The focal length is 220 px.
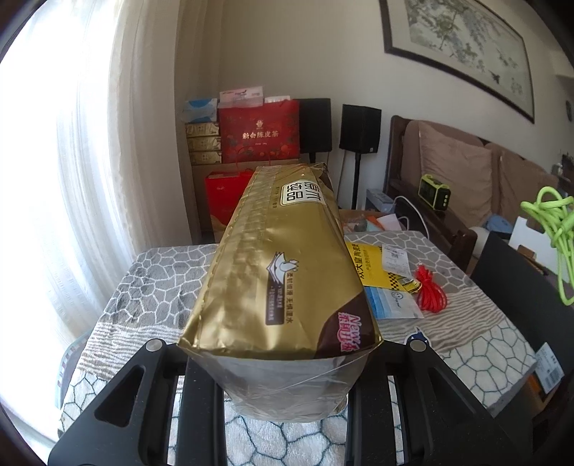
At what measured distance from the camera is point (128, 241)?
373mm

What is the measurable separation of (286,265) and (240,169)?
0.698 metres

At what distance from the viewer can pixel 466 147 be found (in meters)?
0.799

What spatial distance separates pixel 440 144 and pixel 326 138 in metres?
0.572

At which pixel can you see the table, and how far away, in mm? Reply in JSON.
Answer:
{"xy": [157, 283], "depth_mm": 295}

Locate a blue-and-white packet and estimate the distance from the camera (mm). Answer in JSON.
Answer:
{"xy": [394, 303], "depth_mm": 245}

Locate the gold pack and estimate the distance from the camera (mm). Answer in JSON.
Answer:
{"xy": [287, 258], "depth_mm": 70}

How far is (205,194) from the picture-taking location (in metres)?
0.748

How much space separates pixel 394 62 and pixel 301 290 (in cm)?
134.6

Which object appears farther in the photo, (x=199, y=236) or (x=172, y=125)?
(x=199, y=236)

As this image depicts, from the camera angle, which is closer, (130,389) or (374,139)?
(130,389)

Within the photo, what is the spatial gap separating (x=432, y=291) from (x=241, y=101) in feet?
2.436

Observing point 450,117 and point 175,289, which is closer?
point 175,289

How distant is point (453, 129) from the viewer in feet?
2.814

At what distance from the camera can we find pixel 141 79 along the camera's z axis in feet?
1.107

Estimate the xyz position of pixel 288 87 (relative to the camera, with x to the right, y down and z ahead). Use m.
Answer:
(0.016, -0.706, 0.935)

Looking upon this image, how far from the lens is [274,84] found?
927 mm

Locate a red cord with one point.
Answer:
(430, 292)

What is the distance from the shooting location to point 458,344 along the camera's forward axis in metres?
0.175

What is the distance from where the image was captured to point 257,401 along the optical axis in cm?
6.4

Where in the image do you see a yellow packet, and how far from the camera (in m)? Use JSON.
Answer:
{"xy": [373, 261], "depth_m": 0.319}

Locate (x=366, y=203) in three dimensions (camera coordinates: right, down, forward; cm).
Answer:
(45.1, -14.7, 116.8)
